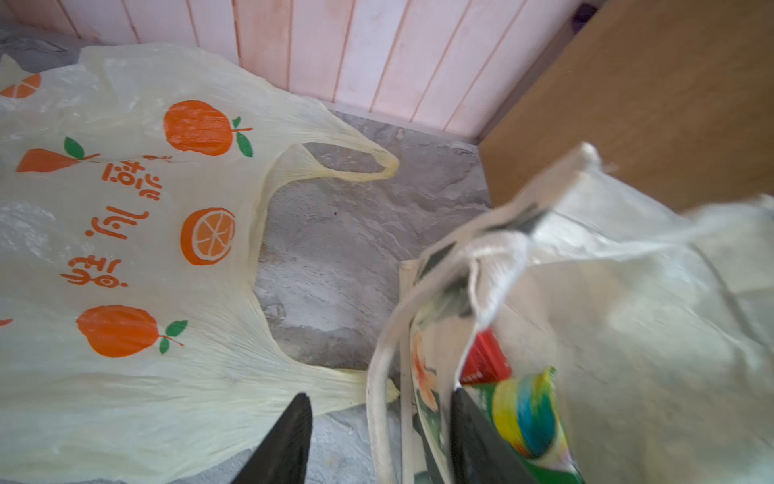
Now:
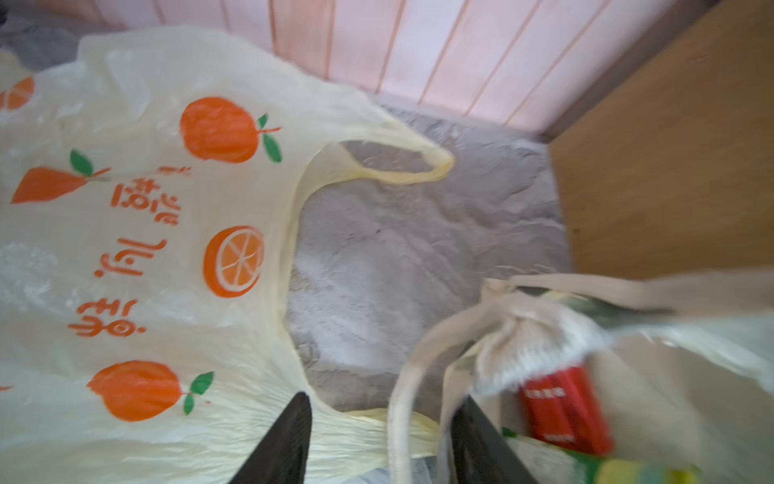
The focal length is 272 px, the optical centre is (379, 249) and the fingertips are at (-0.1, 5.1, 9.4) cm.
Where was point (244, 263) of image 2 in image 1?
[217, 238]
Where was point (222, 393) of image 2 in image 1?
[194, 337]
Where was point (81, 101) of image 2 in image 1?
[79, 96]
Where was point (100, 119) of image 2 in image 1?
[94, 112]
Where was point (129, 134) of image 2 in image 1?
[118, 126]
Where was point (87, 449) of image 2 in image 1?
[74, 377]
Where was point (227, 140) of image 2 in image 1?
[205, 136]
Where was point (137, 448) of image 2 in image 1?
[118, 378]
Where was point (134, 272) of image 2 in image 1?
[120, 236]
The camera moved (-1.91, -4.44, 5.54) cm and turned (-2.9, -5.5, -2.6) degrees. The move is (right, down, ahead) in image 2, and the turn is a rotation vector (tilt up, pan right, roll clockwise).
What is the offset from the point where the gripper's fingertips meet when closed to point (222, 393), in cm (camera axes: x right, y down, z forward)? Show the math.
In image 1: (194, 337)
Lens distortion: small
Without the rotation = (194, 337) rotated by (2.9, 5.5, 2.6) degrees = (229, 310)
Parallax in y = 310 - 393 = -83 px
Pixels from centre = 310 - 249 = 61 px
Depth = (focal length * move down - pixels from centre * move ahead) / parallax = (272 * (-4.44) - 61 * 5.54) / (-83) = (-1207.68 - 337.94) / (-83) = -1545.62 / (-83) = 18.6 cm
Right of the camera ~ -10.7 cm
Down from the camera ~ 9.2 cm
From the fingertips = (right, down, depth) - fingertips = (-10.7, 9.2, 18.6) - (-0.1, 5.1, 9.4) = (-10.6, 4.1, 9.2) cm
Between the fingers? no
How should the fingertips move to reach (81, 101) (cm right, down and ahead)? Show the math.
In image 1: (79, 96)
Lens distortion: small
Without the rotation = (79, 96) rotated by (2.9, 5.5, 2.6) degrees = (131, 81)
Parallax in x = 131 - 81 = 50 px
Pixels from centre = 131 - 379 = -248 px
Depth = (focal length * move right - pixels from centre * move ahead) / parallax = (272 * (-1.91) - (-248) * 5.54) / 50 = (-519.52 - (-1373.92)) / 50 = 854.4 / 50 = 17.1 cm
Right of the camera ~ -18.7 cm
Down from the camera ~ -8.8 cm
From the fingertips = (right, down, depth) - fingertips = (-18.7, -8.8, 17.1) - (-0.1, 5.1, 9.4) = (-18.6, -13.9, 7.7) cm
Between the fingers? no
